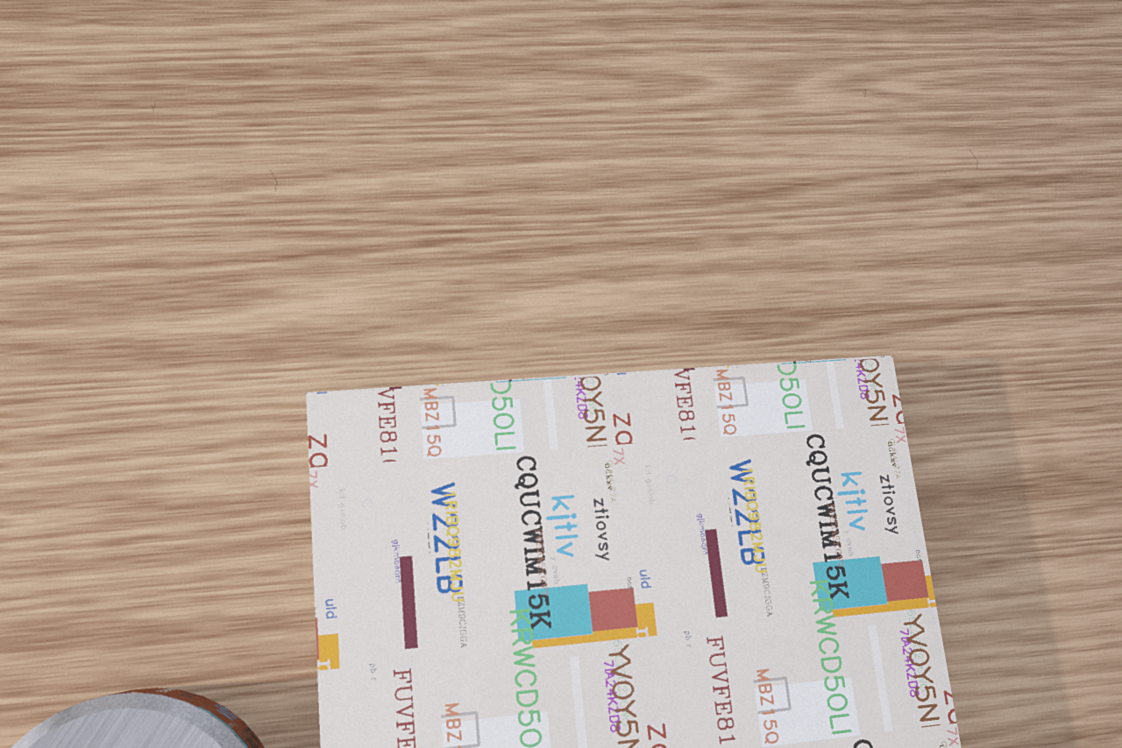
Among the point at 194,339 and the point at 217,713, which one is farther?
the point at 194,339

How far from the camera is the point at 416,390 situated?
34.1 cm

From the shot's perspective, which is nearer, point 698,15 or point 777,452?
point 777,452

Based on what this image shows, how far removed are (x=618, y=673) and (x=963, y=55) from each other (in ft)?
0.958

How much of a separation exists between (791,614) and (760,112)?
0.647 ft

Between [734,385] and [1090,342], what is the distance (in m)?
0.158

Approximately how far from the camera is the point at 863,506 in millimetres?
352

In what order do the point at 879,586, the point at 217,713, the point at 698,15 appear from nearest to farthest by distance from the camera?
the point at 217,713 < the point at 879,586 < the point at 698,15

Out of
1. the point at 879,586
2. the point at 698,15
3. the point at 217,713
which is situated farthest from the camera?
the point at 698,15

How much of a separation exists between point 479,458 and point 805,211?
0.546ft

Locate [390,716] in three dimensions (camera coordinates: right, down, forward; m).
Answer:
(-0.052, 0.105, 0.316)

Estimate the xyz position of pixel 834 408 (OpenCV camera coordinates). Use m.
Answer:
(0.095, 0.012, 0.359)

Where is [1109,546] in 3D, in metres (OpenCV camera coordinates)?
(0.206, 0.065, 0.387)

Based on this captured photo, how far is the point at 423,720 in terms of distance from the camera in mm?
317

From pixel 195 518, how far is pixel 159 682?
53 millimetres

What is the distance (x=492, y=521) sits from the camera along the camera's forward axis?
334 millimetres

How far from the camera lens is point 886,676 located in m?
0.339

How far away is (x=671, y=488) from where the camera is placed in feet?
1.131

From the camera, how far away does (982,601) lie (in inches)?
14.80

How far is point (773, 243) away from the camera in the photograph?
0.399 meters

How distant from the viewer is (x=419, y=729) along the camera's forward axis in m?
0.316

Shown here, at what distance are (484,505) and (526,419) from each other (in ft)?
0.105

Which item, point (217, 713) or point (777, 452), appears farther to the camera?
point (777, 452)
